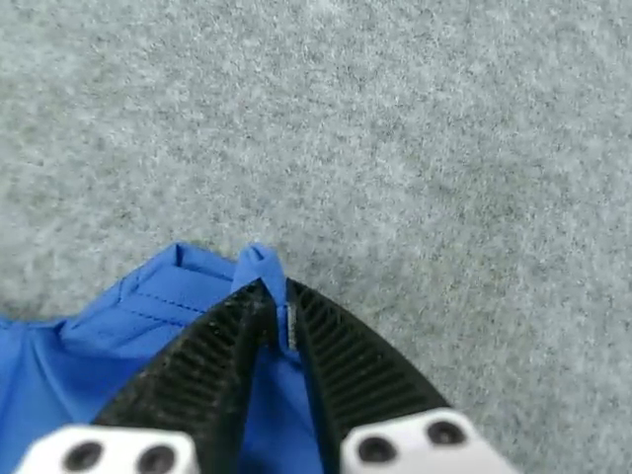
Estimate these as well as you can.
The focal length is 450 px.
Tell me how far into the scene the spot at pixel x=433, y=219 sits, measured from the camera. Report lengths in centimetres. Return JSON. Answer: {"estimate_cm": 17.6}
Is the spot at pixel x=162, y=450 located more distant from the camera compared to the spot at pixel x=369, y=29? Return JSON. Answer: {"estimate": false}
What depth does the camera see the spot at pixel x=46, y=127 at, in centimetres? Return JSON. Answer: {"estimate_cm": 14.8}
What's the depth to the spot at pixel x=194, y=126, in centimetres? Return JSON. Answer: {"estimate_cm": 16.0}
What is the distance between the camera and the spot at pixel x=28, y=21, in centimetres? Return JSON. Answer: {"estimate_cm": 15.2}
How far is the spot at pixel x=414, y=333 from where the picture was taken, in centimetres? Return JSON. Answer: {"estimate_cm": 16.8}
